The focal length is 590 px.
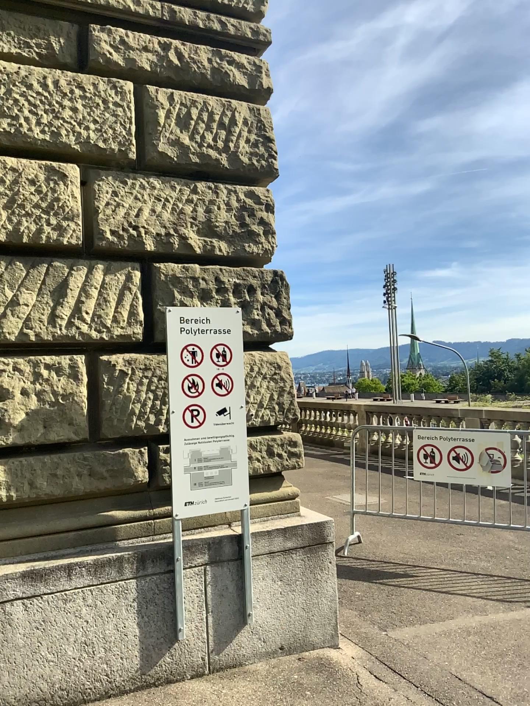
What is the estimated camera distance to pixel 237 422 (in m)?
3.19

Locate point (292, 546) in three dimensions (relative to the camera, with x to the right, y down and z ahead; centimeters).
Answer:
(16, 114, 335)

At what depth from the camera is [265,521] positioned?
339 centimetres

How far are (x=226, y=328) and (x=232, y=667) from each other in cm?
182

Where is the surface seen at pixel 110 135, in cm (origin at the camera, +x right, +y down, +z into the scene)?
(-84, -115, 323)

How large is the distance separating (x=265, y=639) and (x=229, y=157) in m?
2.76

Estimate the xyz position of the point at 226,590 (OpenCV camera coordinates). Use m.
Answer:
(-0.20, 1.30, 3.13)

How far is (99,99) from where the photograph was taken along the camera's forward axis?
3.21m

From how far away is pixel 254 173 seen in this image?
3.57m

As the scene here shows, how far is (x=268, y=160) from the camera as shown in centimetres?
359

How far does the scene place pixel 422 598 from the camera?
4.11 metres

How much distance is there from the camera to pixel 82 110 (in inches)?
125

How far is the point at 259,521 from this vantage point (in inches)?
133

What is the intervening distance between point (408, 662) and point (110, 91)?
139 inches

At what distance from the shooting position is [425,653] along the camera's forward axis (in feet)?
10.9
